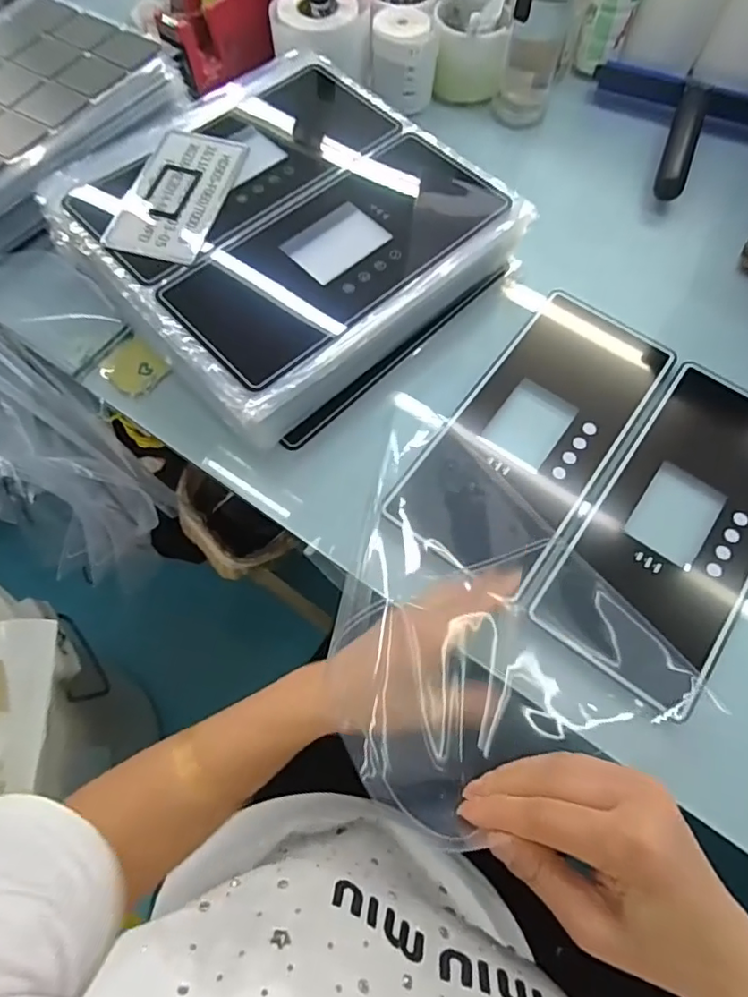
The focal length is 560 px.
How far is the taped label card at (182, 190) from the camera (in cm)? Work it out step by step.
Edge pixels: (205, 135), (144, 257)
Real size: about 11.8 cm
Size in pixels = sqrt((205 - 144)^2 + (257 - 135)^2) = 136 px
Distance = focal length * real size / size in pixels = 560 * 11.8 / 136 = 48.6 cm
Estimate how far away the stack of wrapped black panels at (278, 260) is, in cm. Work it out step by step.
Edge pixels: (125, 137), (367, 389)
Real size: about 32.1 cm
Size in pixels = sqrt((367 - 125)^2 + (389 - 137)^2) = 349 px
Distance = focal length * real size / size in pixels = 560 * 32.1 / 349 = 51.5 cm
